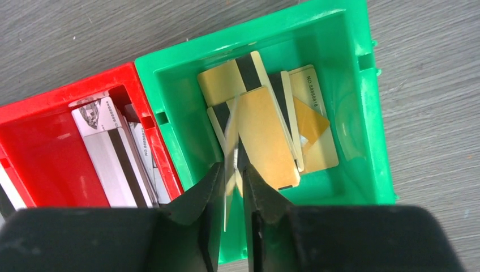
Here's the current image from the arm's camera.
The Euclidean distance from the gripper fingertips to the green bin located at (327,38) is ten centimetres.
